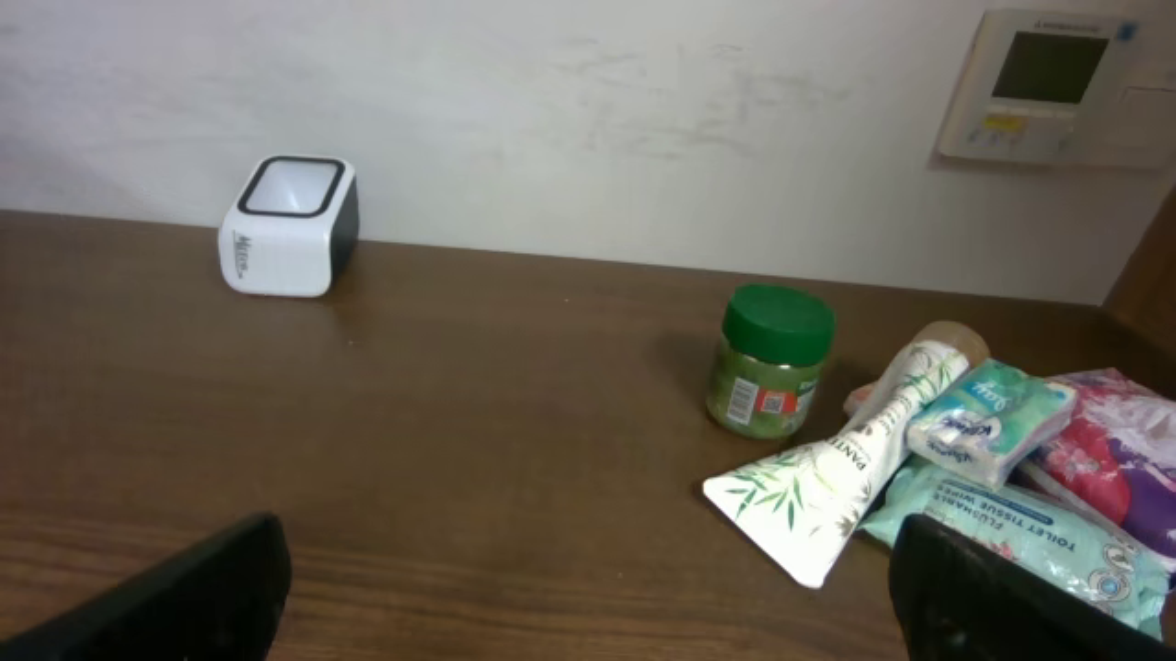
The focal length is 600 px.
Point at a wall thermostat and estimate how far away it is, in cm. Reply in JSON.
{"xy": [1048, 83], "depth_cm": 53.7}
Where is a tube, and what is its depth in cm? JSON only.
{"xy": [855, 461], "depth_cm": 31.5}
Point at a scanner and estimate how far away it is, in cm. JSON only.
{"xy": [287, 226], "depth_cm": 47.9}
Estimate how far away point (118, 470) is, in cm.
32.5
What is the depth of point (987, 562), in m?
0.075
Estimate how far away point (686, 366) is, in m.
0.467
